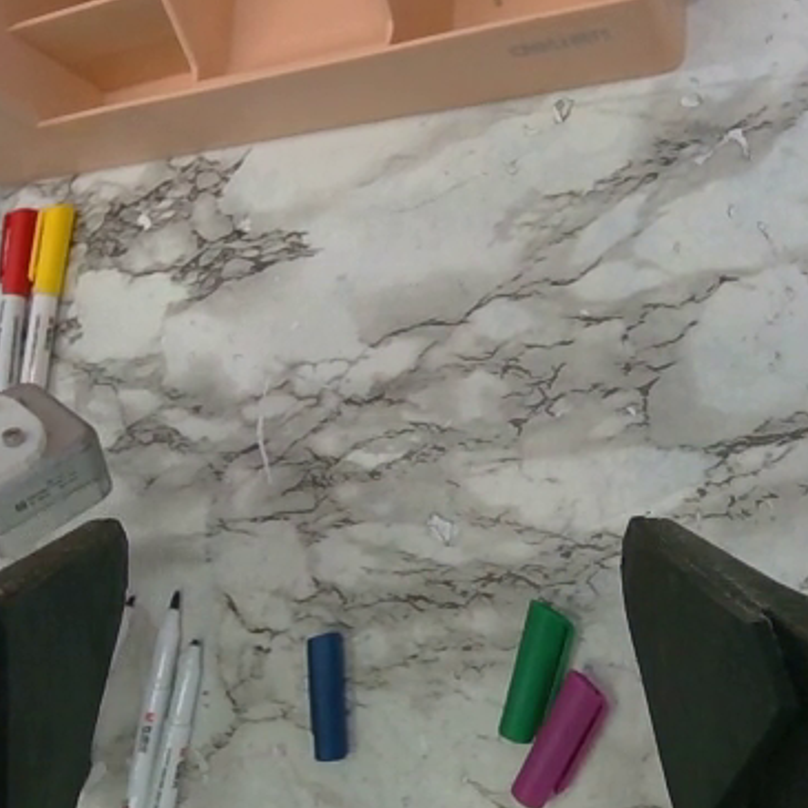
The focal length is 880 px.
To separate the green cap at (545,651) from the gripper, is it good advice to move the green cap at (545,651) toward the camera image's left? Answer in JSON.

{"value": "no"}

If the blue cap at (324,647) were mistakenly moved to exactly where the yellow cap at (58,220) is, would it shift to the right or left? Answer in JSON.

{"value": "left"}

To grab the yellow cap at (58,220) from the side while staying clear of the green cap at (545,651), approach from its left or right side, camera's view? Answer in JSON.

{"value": "left"}

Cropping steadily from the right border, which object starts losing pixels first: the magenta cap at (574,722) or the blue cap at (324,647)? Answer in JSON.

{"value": "the magenta cap"}

